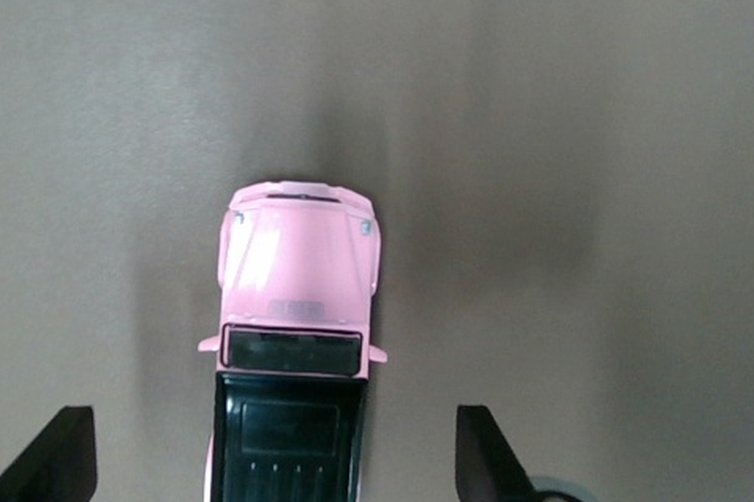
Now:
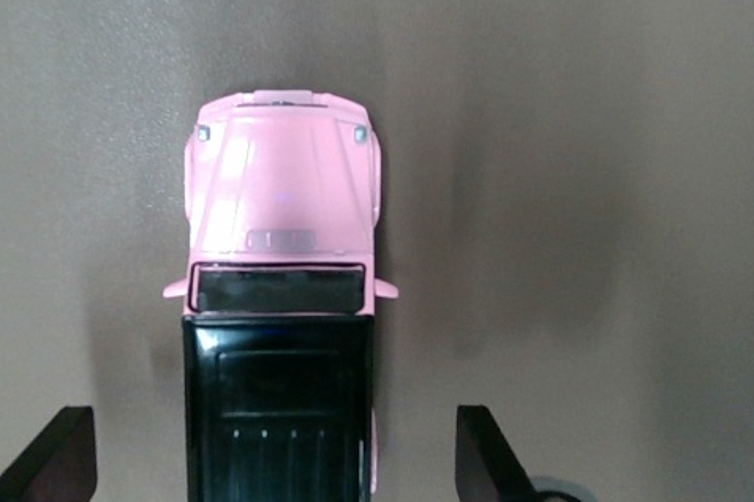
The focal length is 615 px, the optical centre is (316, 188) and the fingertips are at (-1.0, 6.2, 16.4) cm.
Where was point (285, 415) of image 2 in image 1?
[292, 453]
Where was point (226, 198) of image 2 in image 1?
[253, 272]
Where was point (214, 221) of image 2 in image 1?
[242, 290]
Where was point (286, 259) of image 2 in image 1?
[299, 325]
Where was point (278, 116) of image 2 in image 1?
[300, 208]
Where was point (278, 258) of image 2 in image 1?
[293, 323]
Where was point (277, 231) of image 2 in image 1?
[293, 302]
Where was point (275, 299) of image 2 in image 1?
[289, 359]
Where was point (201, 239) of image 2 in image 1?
[231, 303]
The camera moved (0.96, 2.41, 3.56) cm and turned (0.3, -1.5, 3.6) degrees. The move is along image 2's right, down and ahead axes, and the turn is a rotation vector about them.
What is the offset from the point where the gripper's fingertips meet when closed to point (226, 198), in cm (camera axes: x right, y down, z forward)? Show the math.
In image 1: (253, 272)
Lens distortion: small
Without the rotation = (253, 272) rotated by (-0.3, 1.5, -3.6) degrees = (275, 278)
Disparity in y = 278 − 198 = 80 px
Pixels from centre = 278 − 188 = 90 px
Depth = (focal length × move down − pixels from centre × move ahead) ÷ disparity = (615 × 2.41 − 90 × 3.56) ÷ 80 = (1482.15 − 320.4) ÷ 80 = 1161.75 ÷ 80 = 14.5 cm
Right of the camera = (x − centre x) × depth ÷ focal length = (226 − 316) × 14.5 ÷ 615 = -2.1 cm
Down from the camera = (y − centre y) × depth ÷ focal length = (198 − 188) × 14.5 ÷ 615 = 0.2 cm
Offset = (right, down, depth) − fingertips = (-2.1, 0.2, 14.5) − (-1.0, 6.2, 16.4) = (-1.1, -6.0, -1.9) cm
Would closing now pinch that exact spot? no
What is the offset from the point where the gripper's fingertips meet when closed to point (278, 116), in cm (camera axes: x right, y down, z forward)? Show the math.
In image 1: (300, 208)
Lens distortion: small
Without the rotation = (300, 208) rotated by (-0.3, 1.5, -3.6) degrees = (317, 212)
Disparity in y = 212 − 116 = 96 px
Pixels from centre = 212 − 188 = 24 px
Depth = (focal length × move down − pixels from centre × move ahead) ÷ disparity = (615 × 2.41 − 24 × 3.56) ÷ 96 = (1482.15 − 85.44) ÷ 96 = 1396.71 ÷ 96 = 14.5 cm
Right of the camera = (x − centre x) × depth ÷ focal length = (278 − 316) × 14.5 ÷ 615 = -0.9 cm
Down from the camera = (y − centre y) × depth ÷ focal length = (116 − 188) × 14.5 ÷ 615 = -1.7 cm
Offset = (right, down, depth) − fingertips = (-0.9, -1.7, 14.5) − (-1.0, 6.2, 16.4) = (0.1, -7.9, -1.9) cm
Would closing now pinch that exact spot? no
